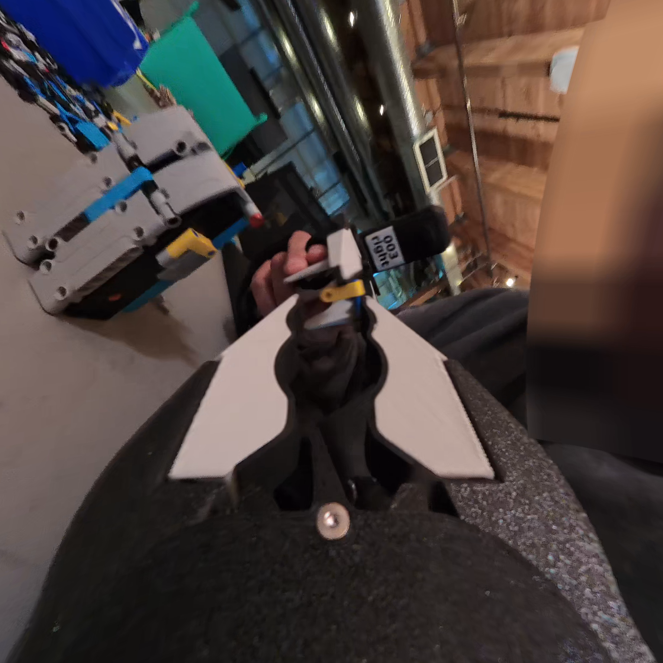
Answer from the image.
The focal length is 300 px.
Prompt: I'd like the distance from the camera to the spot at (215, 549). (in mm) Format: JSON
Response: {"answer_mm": 49}

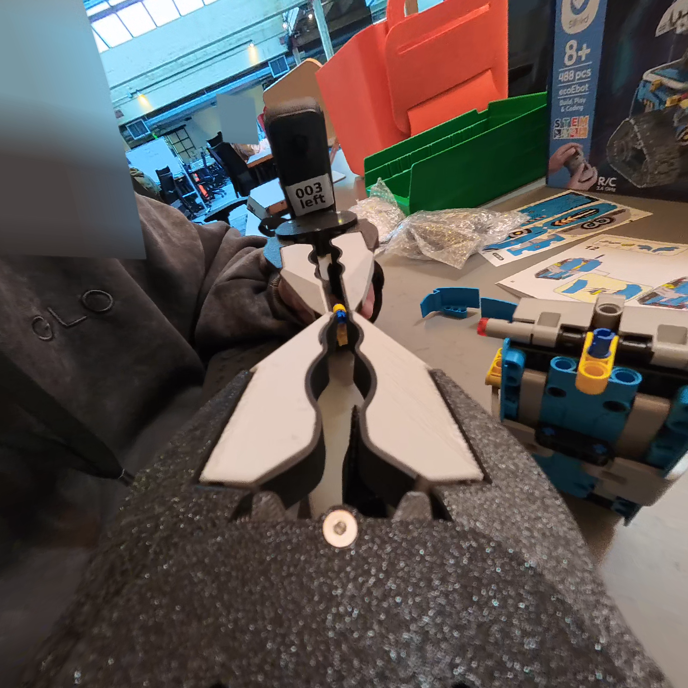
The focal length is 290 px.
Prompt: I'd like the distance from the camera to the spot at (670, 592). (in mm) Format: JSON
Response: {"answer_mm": 124}

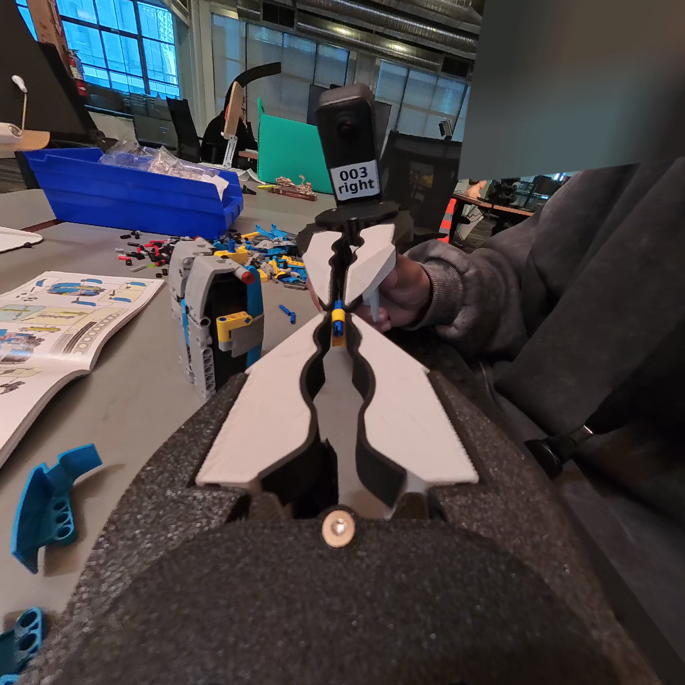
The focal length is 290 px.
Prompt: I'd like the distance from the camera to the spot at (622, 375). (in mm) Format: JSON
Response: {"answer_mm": 220}

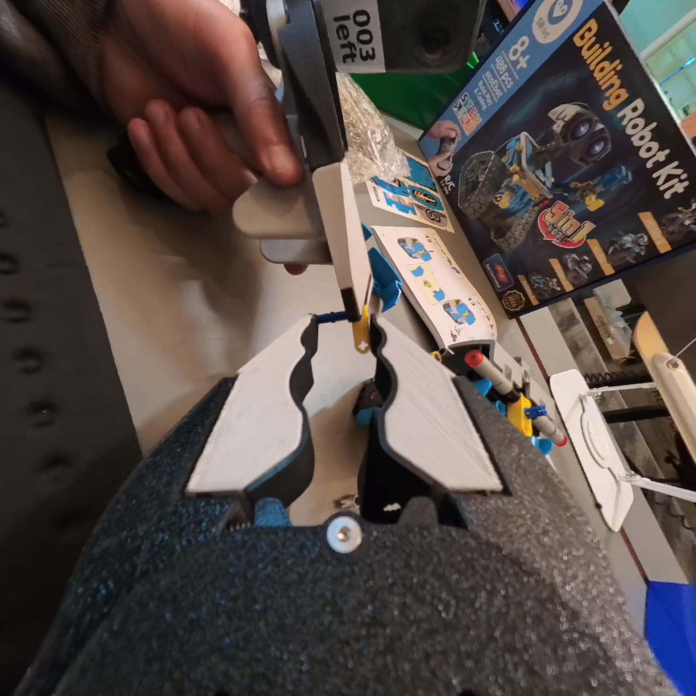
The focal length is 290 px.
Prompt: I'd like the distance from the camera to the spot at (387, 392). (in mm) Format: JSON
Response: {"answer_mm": 102}

